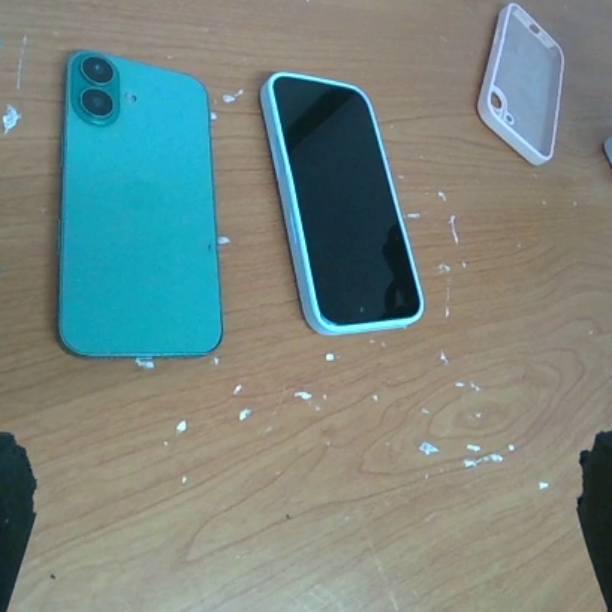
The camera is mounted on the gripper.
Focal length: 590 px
[request] Say someone nudges the teal phone straight toward the middle of the picture. Would it slide right or left?
[reply] Right.
[request] Imagine arms parked at each side of the frame. Which arm, left or right, would need to stretch more to reach the teal phone?
[reply] Right.
